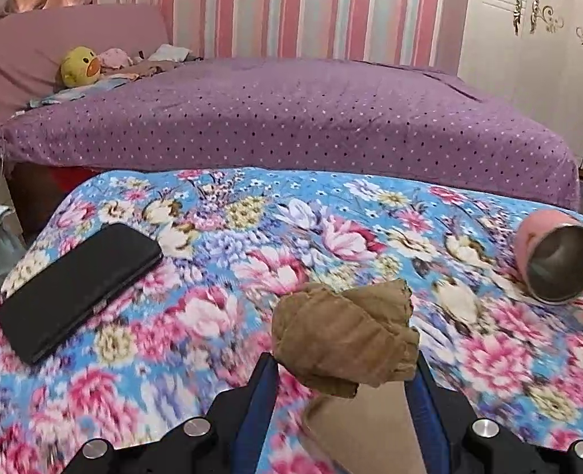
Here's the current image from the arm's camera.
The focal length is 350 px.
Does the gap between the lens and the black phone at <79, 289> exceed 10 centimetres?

yes

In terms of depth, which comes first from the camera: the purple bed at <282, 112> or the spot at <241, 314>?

The spot at <241, 314> sits closer.

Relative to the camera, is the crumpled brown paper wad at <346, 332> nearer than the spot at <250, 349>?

yes

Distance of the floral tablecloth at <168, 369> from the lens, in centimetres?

Maybe 20.2 centimetres.

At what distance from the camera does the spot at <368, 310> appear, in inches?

Roughly 4.3 inches.

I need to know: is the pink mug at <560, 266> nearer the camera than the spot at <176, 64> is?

yes

